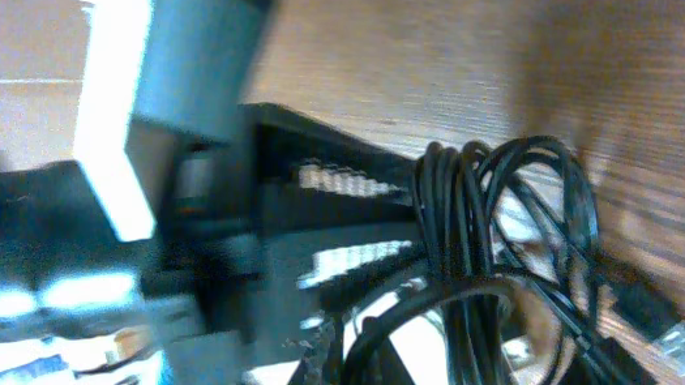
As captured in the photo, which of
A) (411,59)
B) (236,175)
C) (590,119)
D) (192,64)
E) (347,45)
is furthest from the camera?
(347,45)

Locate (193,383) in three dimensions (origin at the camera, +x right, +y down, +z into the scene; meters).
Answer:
(-0.041, 0.053, 0.121)

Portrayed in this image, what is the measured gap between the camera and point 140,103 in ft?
0.327

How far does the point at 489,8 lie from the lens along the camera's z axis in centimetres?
17.8

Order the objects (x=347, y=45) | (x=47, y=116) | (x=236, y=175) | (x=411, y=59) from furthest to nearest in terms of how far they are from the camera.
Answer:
(x=47, y=116)
(x=347, y=45)
(x=411, y=59)
(x=236, y=175)

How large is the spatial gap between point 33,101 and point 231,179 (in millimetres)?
754

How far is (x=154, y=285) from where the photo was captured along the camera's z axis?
4.08 inches

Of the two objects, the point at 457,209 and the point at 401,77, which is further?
the point at 401,77

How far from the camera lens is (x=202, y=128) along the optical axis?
10.6 cm

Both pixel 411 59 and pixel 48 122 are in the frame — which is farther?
pixel 48 122

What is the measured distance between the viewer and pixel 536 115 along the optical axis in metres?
0.169

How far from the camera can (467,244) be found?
0.428 ft

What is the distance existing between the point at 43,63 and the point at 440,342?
0.756m

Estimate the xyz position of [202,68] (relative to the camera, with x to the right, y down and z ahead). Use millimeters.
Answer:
(-32, -28, 97)

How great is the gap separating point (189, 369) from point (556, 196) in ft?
0.476

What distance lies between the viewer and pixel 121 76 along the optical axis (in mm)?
95

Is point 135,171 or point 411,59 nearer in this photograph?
point 135,171

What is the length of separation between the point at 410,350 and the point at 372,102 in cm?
15.3

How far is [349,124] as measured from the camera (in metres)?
0.274

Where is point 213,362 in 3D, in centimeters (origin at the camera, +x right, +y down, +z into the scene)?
(-3.6, 4.8, 12.2)

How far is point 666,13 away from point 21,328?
0.217 meters

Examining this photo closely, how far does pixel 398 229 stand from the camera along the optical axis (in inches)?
5.36

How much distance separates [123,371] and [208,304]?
7.448 feet
